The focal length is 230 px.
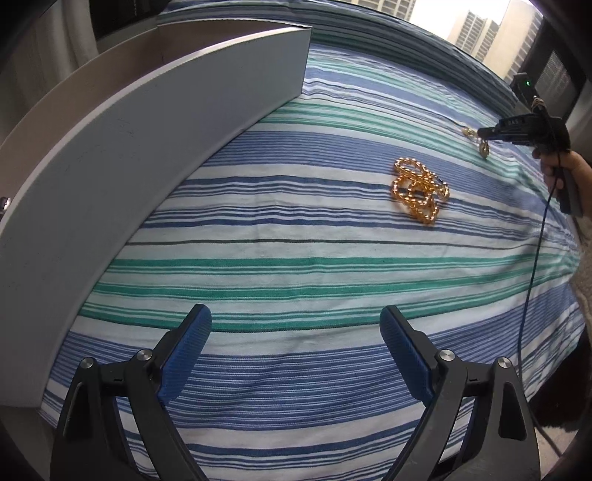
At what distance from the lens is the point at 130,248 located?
0.14m

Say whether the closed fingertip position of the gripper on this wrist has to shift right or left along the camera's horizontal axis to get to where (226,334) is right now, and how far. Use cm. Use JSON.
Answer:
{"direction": "left", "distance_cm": 4.1}

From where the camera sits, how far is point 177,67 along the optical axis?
0.10 m

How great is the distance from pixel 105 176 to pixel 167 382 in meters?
0.12

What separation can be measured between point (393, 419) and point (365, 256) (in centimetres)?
12.4

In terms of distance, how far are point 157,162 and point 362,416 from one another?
0.733 ft

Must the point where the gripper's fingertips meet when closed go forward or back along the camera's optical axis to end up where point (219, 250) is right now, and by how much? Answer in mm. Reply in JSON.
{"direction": "forward", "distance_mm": 22}

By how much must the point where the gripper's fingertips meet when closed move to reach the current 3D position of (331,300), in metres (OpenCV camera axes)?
(0.025, 0.002, 0.016)

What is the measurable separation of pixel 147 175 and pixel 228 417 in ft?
0.56

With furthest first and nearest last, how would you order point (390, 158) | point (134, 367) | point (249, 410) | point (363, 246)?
point (390, 158)
point (363, 246)
point (249, 410)
point (134, 367)

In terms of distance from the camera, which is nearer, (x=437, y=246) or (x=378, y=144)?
(x=437, y=246)

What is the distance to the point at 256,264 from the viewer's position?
5.96 inches

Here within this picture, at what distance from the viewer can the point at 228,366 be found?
12.1 cm

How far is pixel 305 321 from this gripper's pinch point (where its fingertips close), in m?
0.02

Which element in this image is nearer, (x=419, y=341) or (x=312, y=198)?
(x=419, y=341)

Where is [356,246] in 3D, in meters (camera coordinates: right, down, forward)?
(0.046, 0.001, 0.167)

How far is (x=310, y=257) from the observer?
15.9cm

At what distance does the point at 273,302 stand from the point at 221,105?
0.16 meters

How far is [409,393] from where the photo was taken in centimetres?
12.1

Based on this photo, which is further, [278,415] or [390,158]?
[390,158]

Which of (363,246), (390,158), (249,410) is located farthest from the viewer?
(390,158)

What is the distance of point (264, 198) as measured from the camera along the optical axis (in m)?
0.17

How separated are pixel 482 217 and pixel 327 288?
0.22 m

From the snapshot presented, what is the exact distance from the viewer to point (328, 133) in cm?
22.2

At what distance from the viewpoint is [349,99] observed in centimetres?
26.5

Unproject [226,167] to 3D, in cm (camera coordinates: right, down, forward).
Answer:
(-5.9, -6.8, 18.5)

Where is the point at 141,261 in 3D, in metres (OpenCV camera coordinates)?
(-0.112, 0.012, 0.141)
